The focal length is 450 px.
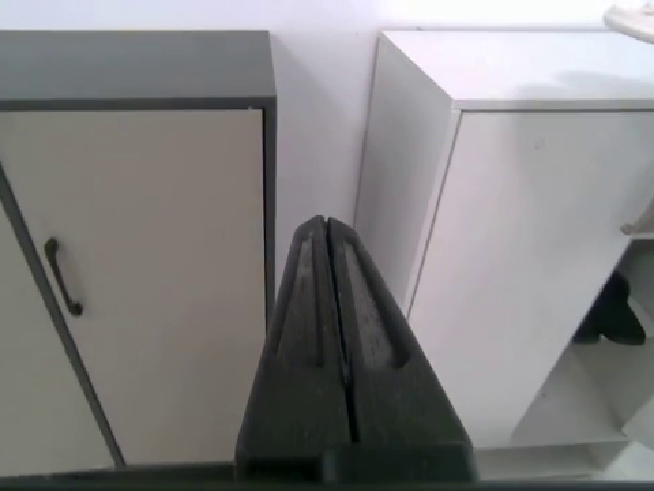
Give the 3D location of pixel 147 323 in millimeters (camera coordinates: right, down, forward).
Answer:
(-219, 95, 528)

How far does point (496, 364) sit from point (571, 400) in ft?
1.223

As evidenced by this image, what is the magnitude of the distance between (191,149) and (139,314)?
22.8cm

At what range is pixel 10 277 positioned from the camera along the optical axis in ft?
1.503

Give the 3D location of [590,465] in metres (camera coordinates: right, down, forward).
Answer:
(0.538, 0.453, 0.969)

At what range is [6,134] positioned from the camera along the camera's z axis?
368 millimetres

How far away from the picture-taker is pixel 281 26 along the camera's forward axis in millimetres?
612

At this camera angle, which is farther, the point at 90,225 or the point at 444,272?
the point at 444,272

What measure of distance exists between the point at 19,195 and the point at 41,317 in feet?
0.551

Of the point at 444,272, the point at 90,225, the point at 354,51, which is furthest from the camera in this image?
the point at 354,51

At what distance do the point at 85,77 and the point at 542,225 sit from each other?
0.496 m

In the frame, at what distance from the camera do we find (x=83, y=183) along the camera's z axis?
1.326 feet

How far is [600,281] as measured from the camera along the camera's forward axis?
1.952 ft

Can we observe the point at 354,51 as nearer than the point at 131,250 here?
No

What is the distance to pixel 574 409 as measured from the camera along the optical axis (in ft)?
3.020

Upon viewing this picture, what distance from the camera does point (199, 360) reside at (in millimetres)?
584

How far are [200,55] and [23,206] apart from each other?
241mm

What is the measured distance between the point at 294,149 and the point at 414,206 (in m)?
0.280

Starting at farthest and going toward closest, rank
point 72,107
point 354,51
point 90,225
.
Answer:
point 354,51 → point 90,225 → point 72,107

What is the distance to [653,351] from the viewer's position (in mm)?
811

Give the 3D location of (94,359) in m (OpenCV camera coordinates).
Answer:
(-0.301, 0.147, 0.556)

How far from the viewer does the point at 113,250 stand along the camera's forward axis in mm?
455

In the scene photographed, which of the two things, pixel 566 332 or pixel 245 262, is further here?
pixel 566 332
